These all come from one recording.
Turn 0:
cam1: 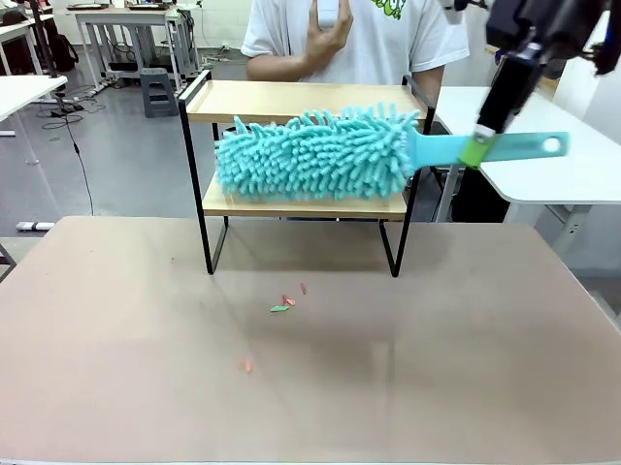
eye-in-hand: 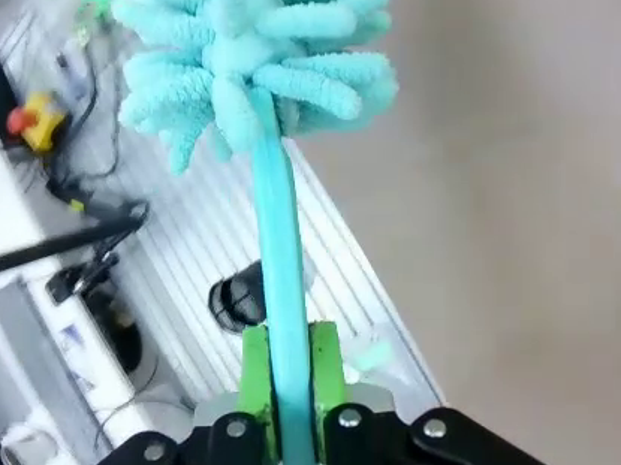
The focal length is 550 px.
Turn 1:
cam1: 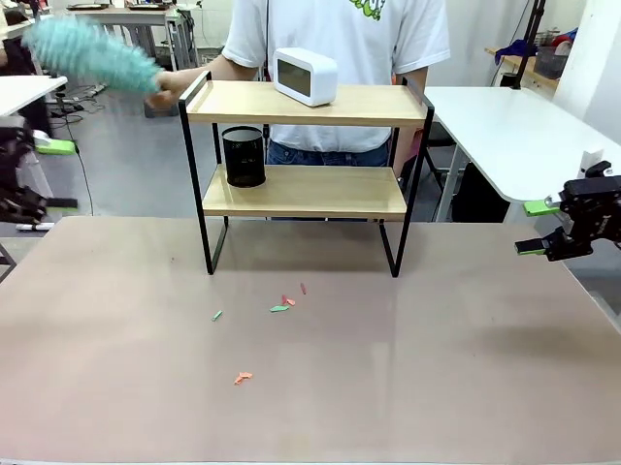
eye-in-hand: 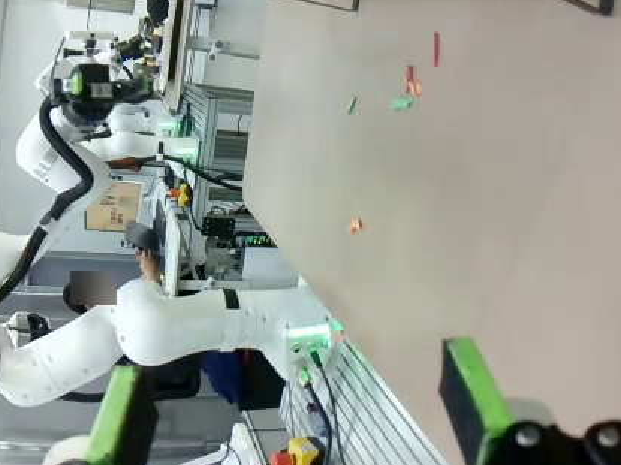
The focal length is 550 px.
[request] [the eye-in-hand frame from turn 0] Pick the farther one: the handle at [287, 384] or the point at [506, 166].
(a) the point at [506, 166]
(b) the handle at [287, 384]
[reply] (a)
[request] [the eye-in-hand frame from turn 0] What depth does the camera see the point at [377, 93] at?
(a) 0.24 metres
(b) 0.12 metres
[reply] (b)
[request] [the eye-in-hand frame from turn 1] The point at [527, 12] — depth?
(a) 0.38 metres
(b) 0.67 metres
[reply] (a)
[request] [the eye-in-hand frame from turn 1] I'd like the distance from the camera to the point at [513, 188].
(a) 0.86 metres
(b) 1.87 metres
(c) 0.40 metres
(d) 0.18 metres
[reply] (c)
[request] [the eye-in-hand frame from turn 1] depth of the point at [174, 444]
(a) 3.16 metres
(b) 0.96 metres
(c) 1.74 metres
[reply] (a)
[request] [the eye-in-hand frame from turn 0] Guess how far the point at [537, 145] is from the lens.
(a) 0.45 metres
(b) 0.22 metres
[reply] (a)
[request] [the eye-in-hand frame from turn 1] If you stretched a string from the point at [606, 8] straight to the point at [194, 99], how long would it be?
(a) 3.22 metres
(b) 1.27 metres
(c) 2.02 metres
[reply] (c)
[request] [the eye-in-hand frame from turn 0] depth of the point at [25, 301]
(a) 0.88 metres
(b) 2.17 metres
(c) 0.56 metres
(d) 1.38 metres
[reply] (a)
